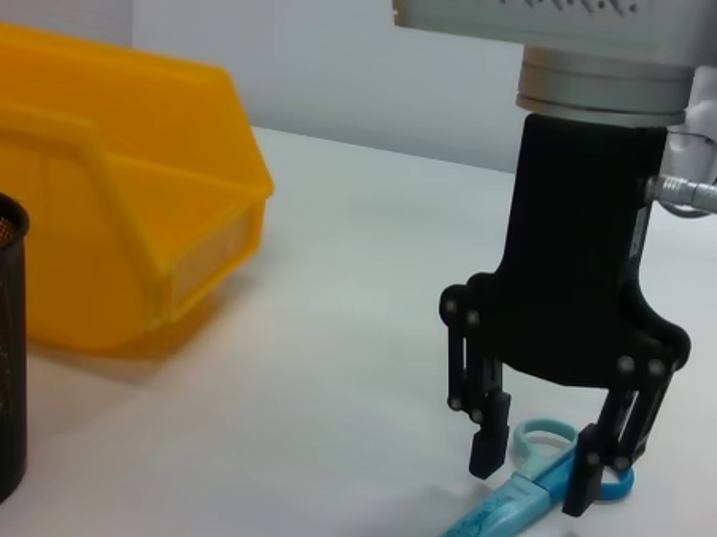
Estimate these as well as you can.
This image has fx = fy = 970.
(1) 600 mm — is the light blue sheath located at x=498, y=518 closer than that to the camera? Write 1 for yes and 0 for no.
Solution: 1
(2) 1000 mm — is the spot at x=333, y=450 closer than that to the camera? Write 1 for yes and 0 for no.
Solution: 1
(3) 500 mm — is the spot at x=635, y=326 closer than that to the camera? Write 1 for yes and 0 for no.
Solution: 1
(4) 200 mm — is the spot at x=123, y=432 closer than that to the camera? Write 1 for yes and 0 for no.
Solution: 0
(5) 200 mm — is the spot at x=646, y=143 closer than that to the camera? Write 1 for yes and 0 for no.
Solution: 0
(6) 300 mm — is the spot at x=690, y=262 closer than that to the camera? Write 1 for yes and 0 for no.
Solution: 0
